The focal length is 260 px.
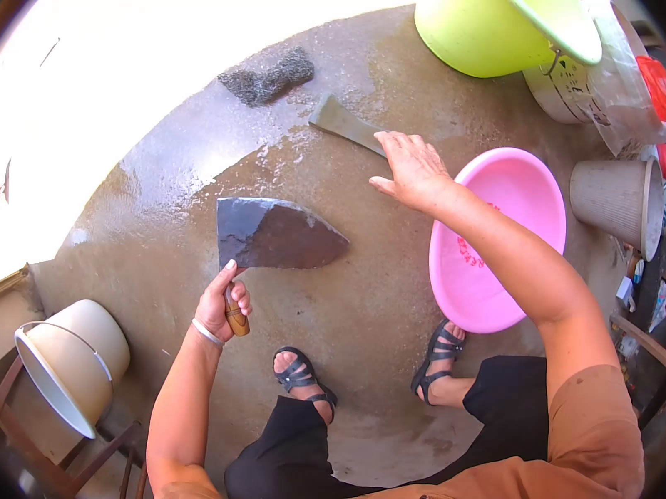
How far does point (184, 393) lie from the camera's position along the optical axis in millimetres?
254

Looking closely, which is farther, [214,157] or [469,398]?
[214,157]

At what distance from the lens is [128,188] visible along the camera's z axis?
425mm

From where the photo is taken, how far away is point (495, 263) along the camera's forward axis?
25.0cm

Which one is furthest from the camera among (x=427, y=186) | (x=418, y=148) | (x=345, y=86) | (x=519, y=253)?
(x=345, y=86)

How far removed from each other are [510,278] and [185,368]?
1.403 ft

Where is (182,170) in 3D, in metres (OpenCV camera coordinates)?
(-0.305, -0.161, 0.436)

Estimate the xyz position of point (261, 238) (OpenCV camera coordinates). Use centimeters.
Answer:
(-11.6, -1.8, 40.5)

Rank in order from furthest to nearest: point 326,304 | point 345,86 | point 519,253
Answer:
1. point 326,304
2. point 345,86
3. point 519,253

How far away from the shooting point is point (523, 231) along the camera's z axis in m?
0.226

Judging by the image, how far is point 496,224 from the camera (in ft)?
0.797

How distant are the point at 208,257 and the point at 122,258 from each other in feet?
0.852

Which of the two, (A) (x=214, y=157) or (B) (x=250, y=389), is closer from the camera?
(A) (x=214, y=157)

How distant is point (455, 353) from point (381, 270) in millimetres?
295

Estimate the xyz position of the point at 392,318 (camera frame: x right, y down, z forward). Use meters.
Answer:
(0.134, 0.156, 0.552)

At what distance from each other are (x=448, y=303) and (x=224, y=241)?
0.398 m

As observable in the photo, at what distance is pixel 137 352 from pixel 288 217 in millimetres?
612

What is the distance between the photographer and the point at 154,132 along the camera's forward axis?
15.86 inches

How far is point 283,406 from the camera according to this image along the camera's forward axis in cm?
36.3

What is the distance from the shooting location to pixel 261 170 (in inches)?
17.73

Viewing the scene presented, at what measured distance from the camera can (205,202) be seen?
1.503ft

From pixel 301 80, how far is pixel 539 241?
456 millimetres

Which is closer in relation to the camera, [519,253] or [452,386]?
[519,253]
